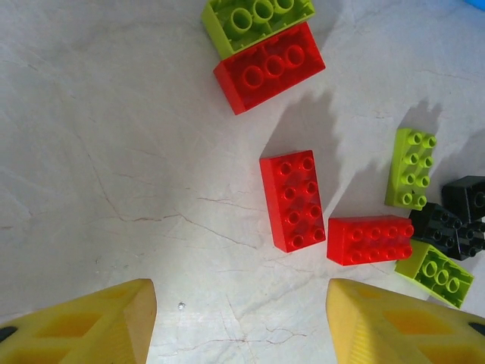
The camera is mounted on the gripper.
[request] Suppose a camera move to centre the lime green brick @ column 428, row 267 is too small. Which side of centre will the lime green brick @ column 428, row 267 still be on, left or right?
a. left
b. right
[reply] b
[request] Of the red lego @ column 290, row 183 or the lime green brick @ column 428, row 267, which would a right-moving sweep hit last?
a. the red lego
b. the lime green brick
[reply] b
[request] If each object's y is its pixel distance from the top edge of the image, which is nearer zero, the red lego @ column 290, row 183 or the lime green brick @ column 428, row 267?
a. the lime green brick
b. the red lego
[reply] b
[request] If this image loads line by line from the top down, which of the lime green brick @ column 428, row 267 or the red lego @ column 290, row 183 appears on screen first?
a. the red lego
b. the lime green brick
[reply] a
